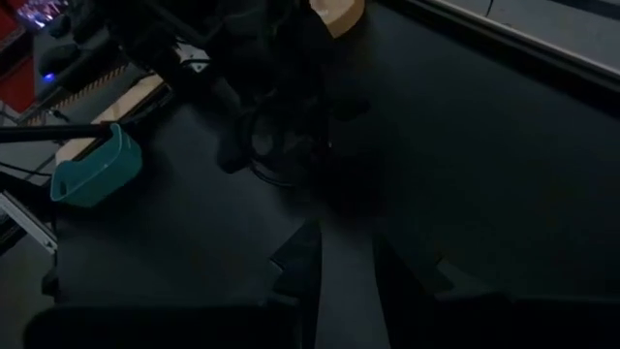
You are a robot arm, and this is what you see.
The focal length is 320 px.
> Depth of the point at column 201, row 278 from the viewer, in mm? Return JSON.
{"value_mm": 411}
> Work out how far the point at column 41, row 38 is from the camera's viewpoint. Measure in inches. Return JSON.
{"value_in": 37.1}
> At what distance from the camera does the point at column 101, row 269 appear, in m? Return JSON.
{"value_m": 0.492}
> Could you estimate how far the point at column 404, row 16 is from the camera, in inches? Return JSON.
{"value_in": 19.2}
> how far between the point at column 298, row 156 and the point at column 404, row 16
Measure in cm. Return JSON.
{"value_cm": 33.0}
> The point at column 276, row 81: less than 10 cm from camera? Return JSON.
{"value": false}
